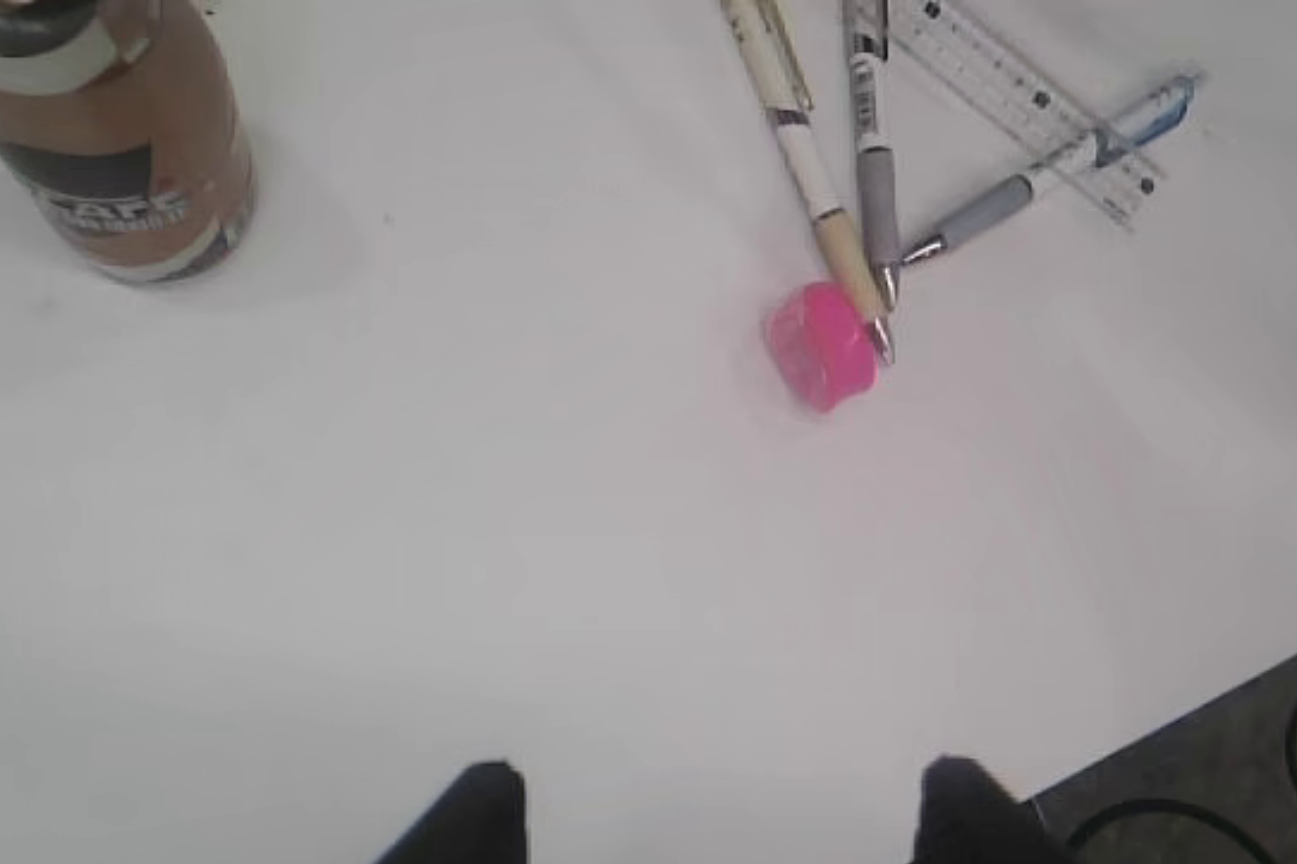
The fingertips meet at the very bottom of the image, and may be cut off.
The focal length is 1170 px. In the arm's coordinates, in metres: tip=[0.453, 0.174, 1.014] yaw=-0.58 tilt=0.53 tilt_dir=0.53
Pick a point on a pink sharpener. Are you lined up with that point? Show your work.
Pink sharpener: pixel (814, 333)
Going straight down, the gripper lands at: (511, 714)
Gap right in the image ≈ 0.087 m
Gap up in the image ≈ 0.117 m
Image right, in the arm's axes = (cos(yaw), sin(yaw)) = (cos(-0.58), sin(-0.58)) = (0.836, -0.548)
Image up, in the arm's axes = (-sin(yaw), cos(yaw)) = (0.548, 0.836)
Move = gap right * image right + gap up * image up = 0.087 * (0.836, -0.548) + 0.117 * (0.548, 0.836) = (0.137, 0.050) m
Goal = tip + move = (0.453, 0.174) + (0.137, 0.050) = (0.590, 0.224) m
Length of the move = sqrt(0.137^2 + 0.050^2) = 0.146 m
Lined up (within 0.02 m)? 0.146 >= 0.02, so no
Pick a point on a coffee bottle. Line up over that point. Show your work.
Coffee bottle: pixel (104, 96)
Going straight down, the gripper lands at: (511, 714)
Gap right in the image ≈ -0.097 m
Gap up in the image ≈ 0.136 m
Image right, in the arm's axes = (cos(yaw), sin(yaw)) = (cos(-0.58), sin(-0.58)) = (0.836, -0.548)
Image up, in the arm's axes = (-sin(yaw), cos(yaw)) = (0.548, 0.836)
Move = gap right * image right + gap up * image up = -0.097 * (0.836, -0.548) + 0.136 * (0.548, 0.836) = (-0.007, 0.167) m
Goal = tip + move = (0.453, 0.174) + (-0.007, 0.167) = (0.446, 0.341) m
Length of the move = sqrt((-0.007)^2 + 0.167^2) = 0.167 m
Lined up to begin with (within 0.02 m)? 0.167 >= 0.02, so no
